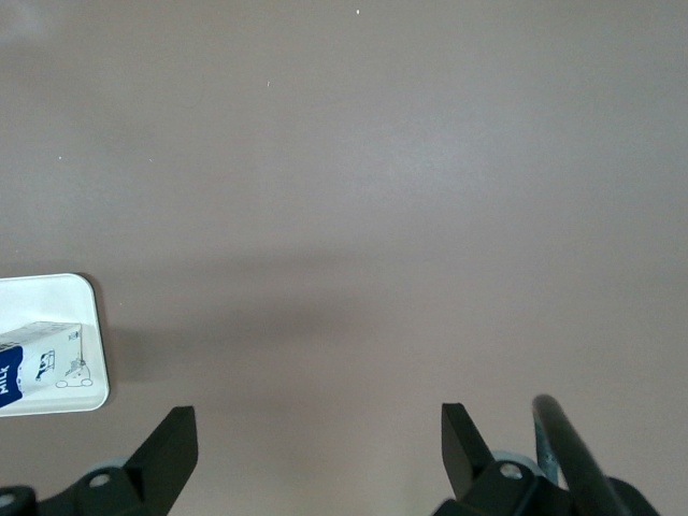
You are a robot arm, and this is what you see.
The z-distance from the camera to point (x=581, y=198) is 23.4 inches.
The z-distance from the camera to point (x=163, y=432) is 5.0 inches.
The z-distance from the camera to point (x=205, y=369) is 25.4 inches.
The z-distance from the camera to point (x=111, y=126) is 23.5 inches.
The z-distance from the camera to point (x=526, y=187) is 23.4 inches.
